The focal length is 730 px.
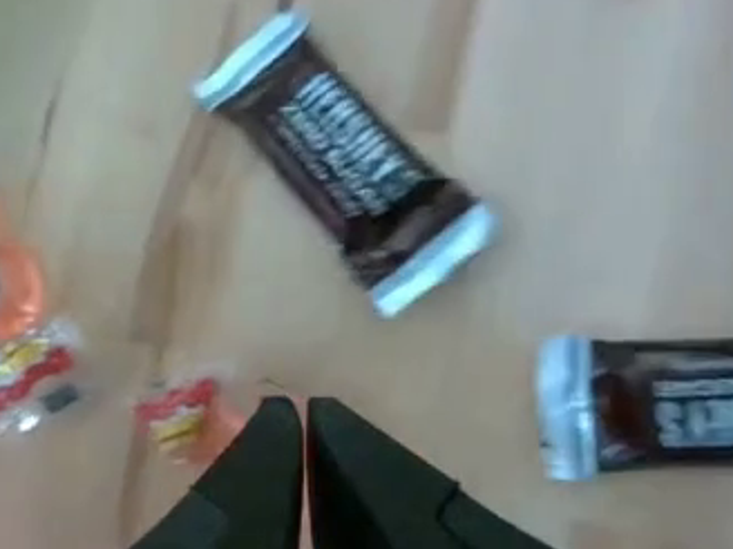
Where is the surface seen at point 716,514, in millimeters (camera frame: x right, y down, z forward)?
(75, 53, 170)

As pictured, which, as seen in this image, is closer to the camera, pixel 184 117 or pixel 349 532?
pixel 349 532

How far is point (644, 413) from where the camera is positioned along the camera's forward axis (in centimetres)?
16.6

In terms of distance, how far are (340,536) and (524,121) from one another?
0.399ft

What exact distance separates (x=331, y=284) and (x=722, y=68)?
0.324 feet

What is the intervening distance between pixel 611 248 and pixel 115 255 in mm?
116

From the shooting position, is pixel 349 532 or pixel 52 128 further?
pixel 52 128

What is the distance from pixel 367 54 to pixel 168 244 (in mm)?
66

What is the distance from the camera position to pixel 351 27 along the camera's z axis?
0.585ft

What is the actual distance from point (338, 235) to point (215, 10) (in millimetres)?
65

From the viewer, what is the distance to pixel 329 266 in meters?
0.17

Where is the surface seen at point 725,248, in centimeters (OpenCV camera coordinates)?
(7.7, -0.5, 17.5)

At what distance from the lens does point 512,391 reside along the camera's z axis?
17.2 centimetres

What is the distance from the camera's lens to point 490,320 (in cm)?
17.3

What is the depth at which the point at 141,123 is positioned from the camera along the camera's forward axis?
17.7cm

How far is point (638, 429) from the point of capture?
16.6 centimetres

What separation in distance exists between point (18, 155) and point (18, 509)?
0.300 feet

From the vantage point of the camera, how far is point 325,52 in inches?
7.01

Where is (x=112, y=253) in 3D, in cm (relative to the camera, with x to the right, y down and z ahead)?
(-6.4, -0.5, 17.4)

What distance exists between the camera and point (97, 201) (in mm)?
175

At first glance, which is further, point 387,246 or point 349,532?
point 387,246
